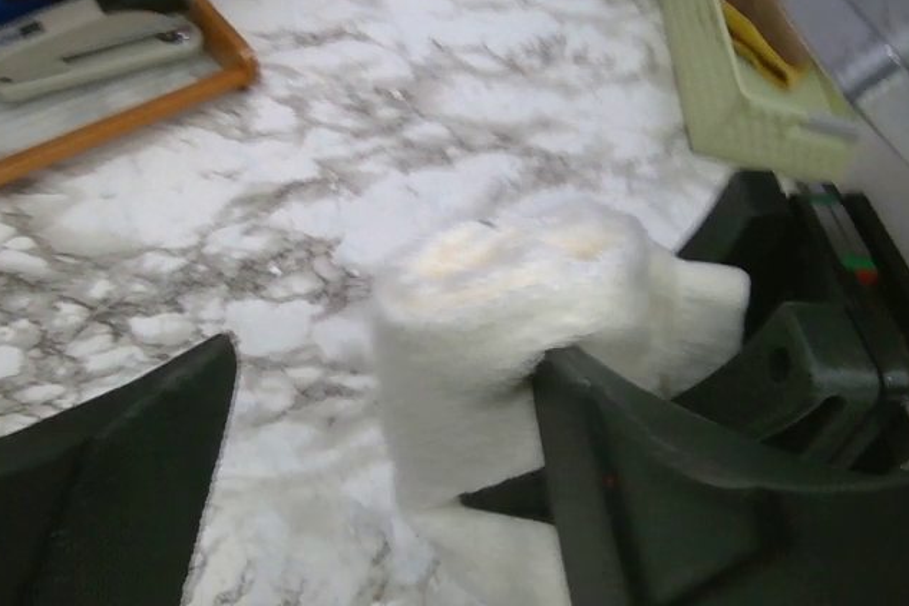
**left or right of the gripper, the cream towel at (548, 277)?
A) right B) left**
A

